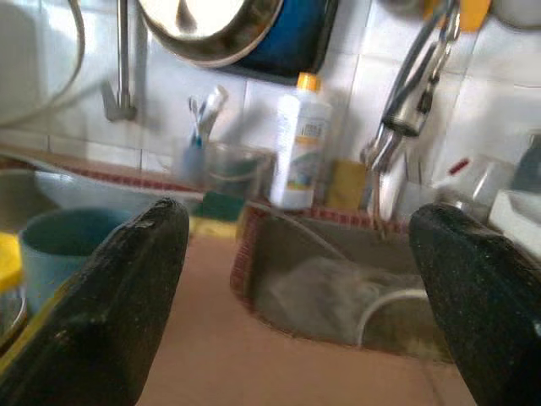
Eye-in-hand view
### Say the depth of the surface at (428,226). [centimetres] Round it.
9 cm.

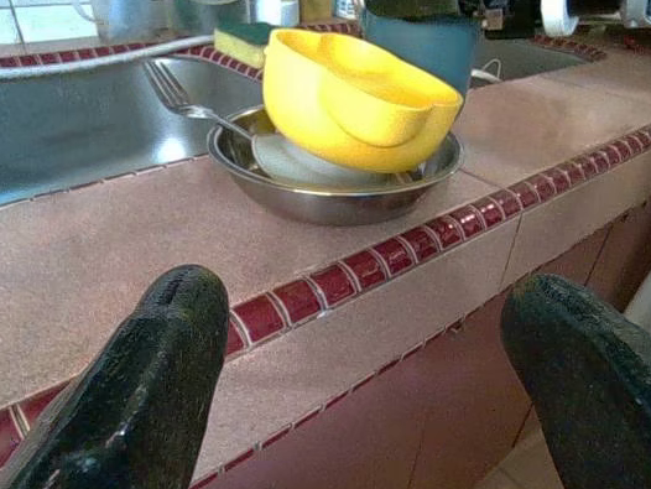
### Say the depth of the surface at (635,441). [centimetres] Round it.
6 cm.

